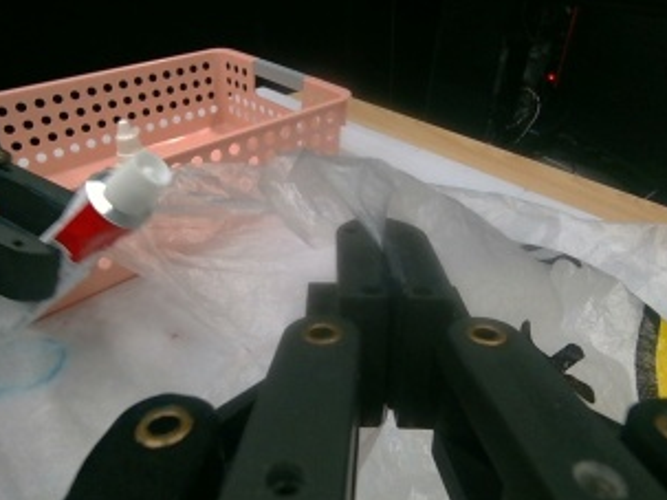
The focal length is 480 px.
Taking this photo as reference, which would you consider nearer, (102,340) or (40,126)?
(102,340)

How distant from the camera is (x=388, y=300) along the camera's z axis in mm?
81

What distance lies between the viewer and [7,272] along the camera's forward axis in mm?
153

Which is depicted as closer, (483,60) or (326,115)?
(326,115)

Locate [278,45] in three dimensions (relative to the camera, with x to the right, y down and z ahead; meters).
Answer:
(-0.139, -0.519, 1.205)

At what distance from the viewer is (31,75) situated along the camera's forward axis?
2.527ft

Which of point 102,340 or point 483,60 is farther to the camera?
point 483,60

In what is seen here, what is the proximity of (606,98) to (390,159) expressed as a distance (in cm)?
148.9

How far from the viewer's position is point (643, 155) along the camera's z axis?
153.8 cm

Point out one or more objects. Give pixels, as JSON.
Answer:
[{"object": "plastic bag", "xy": [533, 254]}]

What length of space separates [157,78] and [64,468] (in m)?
0.375

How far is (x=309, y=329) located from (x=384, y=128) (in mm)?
515

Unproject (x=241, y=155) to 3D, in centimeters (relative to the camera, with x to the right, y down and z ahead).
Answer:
(-6.6, -6.8, 34.3)

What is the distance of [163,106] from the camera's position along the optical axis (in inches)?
19.37

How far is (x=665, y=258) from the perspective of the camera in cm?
26.3

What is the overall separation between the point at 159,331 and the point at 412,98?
1305 millimetres

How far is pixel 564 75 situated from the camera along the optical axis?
1.734m

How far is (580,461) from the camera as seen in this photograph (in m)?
0.048
